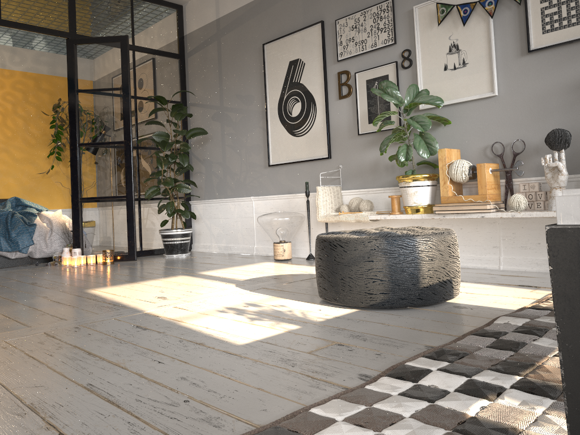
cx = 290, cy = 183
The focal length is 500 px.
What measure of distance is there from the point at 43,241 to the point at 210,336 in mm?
3920

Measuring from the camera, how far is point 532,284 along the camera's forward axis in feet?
8.95

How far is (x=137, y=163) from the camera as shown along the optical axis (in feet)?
18.4

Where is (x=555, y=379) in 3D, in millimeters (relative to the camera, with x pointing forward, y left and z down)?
(1288, -682, 504)

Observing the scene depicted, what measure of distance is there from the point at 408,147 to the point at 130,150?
2.93 meters

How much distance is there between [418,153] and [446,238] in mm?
1135

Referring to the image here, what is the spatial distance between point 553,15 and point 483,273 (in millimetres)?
1660

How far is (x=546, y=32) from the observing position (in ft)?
10.2

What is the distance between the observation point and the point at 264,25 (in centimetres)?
506

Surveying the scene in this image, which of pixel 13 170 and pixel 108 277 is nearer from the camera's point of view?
pixel 108 277

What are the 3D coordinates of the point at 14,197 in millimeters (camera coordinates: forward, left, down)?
(5618, 3089, 165)

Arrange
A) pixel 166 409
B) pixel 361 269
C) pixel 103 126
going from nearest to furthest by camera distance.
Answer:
pixel 166 409, pixel 361 269, pixel 103 126

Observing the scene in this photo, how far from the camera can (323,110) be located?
4.46 metres

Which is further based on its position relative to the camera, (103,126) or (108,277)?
(103,126)

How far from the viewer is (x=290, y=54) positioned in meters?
4.76

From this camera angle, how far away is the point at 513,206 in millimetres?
3040

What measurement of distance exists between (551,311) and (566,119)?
1.52 m

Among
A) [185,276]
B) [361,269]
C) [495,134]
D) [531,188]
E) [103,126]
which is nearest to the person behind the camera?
[361,269]

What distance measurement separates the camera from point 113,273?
4.18m

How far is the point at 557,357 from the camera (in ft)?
4.75

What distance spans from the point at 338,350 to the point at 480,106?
236 centimetres

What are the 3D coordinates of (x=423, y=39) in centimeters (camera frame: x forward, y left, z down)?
(374, -100, -107)

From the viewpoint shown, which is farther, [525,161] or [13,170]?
[13,170]
